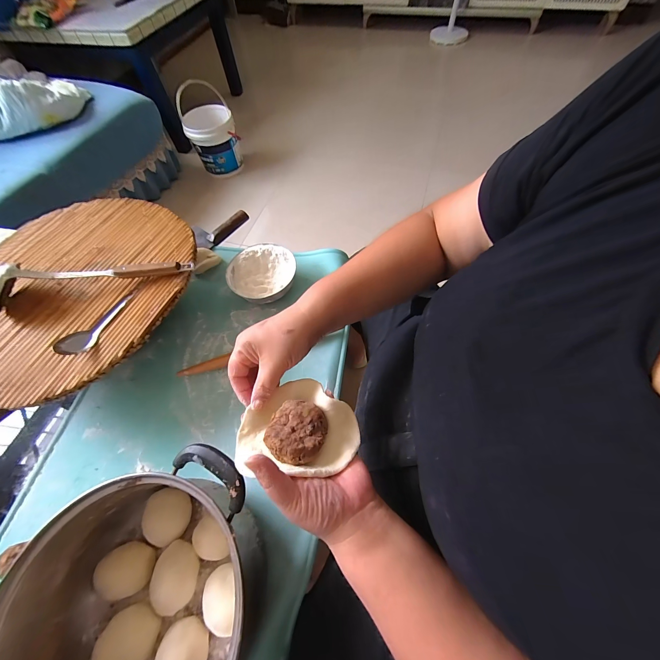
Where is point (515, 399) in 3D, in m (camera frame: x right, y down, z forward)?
(0.115, 0.043, 0.173)

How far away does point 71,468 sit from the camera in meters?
0.473

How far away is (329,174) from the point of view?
1803 mm

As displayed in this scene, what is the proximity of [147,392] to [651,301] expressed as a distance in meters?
0.659

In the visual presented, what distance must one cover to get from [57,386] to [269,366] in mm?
367

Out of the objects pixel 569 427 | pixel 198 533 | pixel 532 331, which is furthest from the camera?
pixel 198 533

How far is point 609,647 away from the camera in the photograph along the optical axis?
120 mm

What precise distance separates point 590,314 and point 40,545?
1.763 ft

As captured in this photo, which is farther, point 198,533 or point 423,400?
point 198,533

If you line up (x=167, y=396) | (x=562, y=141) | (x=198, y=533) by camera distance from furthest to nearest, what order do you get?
(x=167, y=396), (x=198, y=533), (x=562, y=141)

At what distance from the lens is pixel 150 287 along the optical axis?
1.569ft

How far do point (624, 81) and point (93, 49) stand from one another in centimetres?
230.3

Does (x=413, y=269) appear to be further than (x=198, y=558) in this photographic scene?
No

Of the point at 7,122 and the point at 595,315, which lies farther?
the point at 7,122

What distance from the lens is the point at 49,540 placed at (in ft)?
1.004

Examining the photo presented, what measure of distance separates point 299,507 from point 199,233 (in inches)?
27.64

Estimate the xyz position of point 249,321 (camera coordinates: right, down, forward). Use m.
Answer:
(-0.170, -0.017, 0.584)

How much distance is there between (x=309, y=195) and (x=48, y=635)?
1936 millimetres

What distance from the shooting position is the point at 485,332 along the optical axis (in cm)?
19.6

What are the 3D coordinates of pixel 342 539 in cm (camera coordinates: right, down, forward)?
(1.0, 16.7, 22.1)

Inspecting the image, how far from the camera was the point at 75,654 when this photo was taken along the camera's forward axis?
1.121 feet

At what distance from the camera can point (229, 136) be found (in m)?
1.511

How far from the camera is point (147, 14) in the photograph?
54.93 inches
